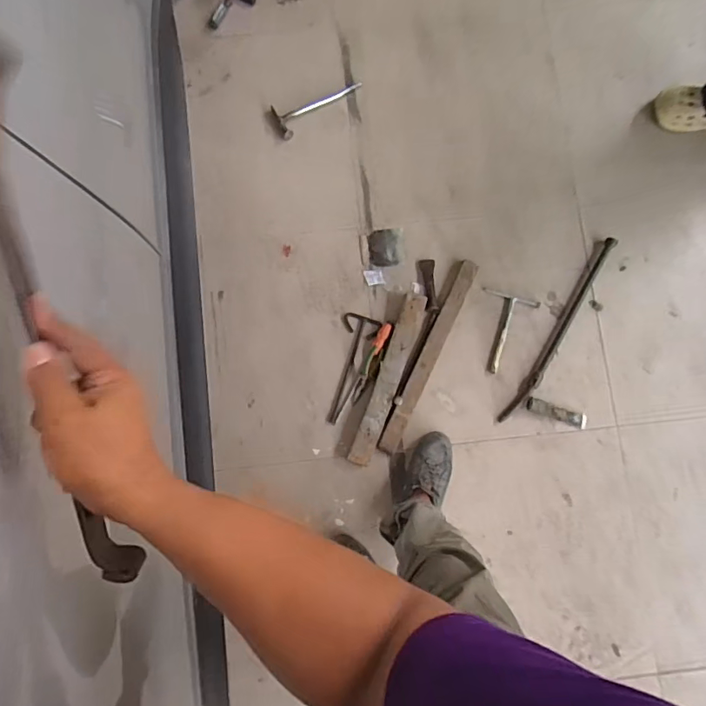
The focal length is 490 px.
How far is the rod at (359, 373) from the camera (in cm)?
128.4
